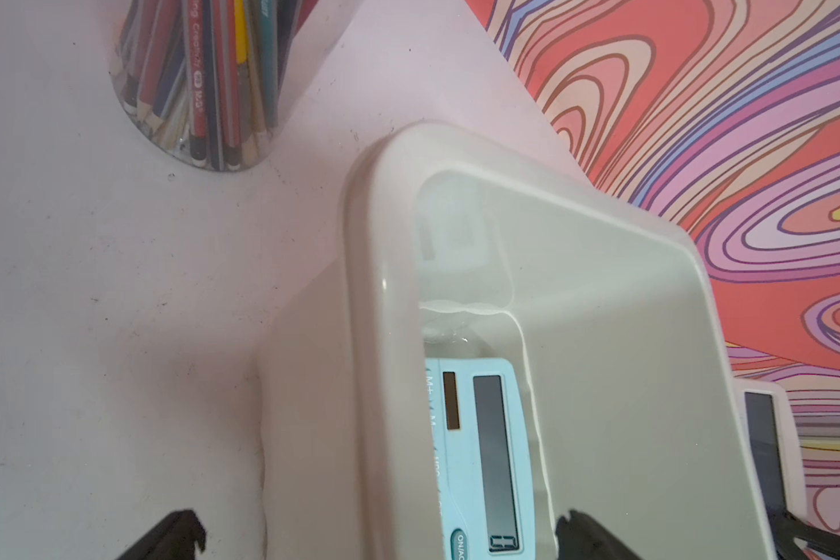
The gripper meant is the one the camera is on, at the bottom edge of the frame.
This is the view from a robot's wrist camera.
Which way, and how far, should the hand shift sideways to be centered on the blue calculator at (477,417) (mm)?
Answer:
59 millimetres to the right.
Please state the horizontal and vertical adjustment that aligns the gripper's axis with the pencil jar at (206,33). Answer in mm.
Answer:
65 millimetres to the left, 113 millimetres up.
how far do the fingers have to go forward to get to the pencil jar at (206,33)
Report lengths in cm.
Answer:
11.6 centimetres.
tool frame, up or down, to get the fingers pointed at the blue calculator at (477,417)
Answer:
Down.
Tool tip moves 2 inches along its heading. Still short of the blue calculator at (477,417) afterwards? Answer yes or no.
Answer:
Yes.
